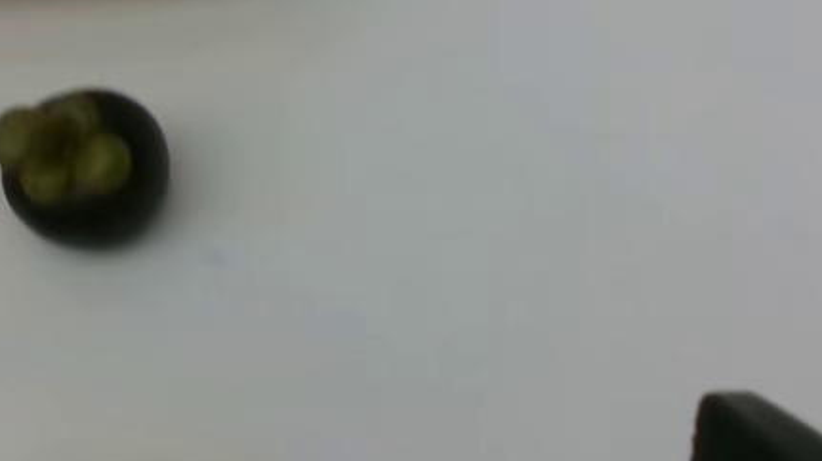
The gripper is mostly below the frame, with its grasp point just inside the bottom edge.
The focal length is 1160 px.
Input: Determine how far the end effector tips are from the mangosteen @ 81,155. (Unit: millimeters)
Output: Roughly 290 mm.
